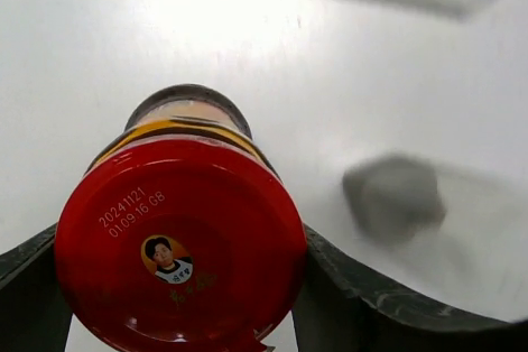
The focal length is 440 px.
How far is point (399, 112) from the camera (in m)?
0.34
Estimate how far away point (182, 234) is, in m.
0.11
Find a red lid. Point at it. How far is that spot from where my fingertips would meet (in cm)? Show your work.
Where the fingertips would meet: at (184, 229), depth ≈ 14.9 cm
Red lid: at (179, 248), depth ≈ 10.9 cm
Forward = object depth − fingertip depth = 10.9 − 14.9 = -4.0 cm
Right of the fingertips ≈ 0.0 cm
Down from the fingertips ≈ 0.0 cm
Distance = √(forward² + right² + down²) = √((-4.0)² + 0.0² + 0.0²) = 4.0 cm
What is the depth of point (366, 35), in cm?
32.7
